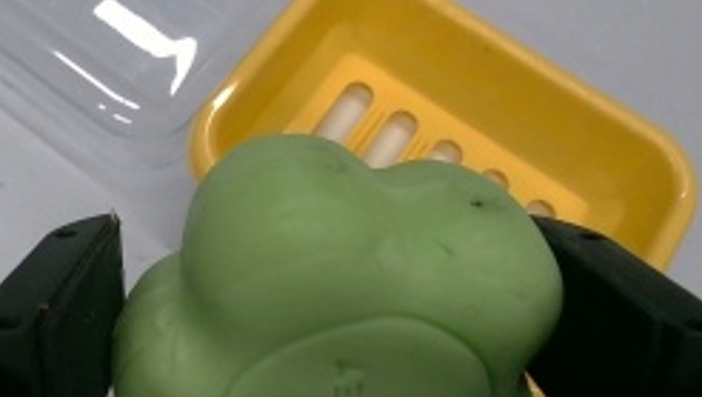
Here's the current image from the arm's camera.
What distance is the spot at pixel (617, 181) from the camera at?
Estimated at 20.3 centimeters.
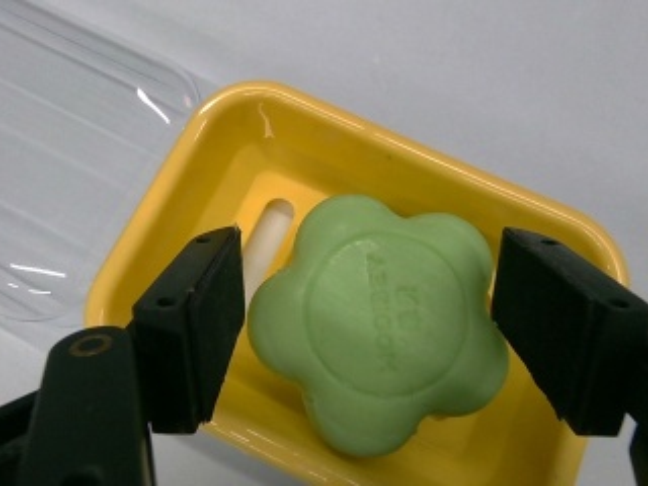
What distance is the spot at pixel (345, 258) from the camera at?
Estimated at 10.5 centimeters.
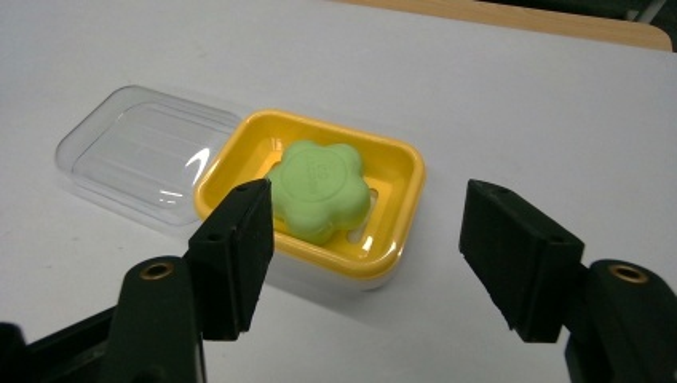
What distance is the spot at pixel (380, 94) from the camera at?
Estimated at 29.6 centimeters.
